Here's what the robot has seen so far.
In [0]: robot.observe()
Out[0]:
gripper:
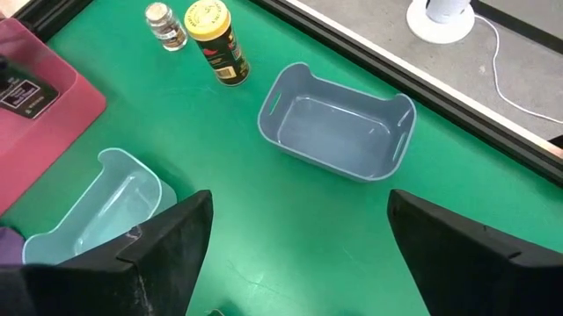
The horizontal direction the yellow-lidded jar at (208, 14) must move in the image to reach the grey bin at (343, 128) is right.
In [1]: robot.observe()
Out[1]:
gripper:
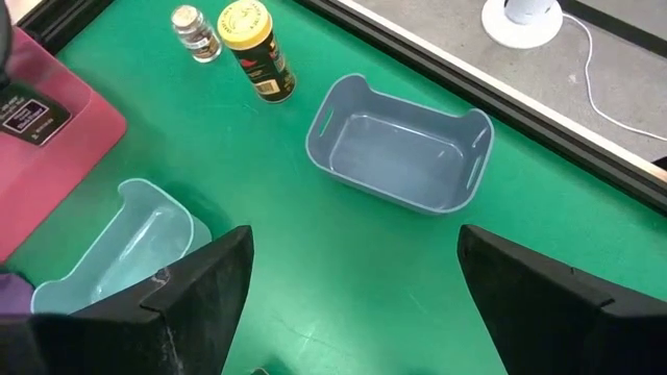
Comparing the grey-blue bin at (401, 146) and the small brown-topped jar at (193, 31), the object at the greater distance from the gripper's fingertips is the small brown-topped jar.
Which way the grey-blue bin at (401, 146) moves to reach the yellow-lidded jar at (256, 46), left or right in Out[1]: left.
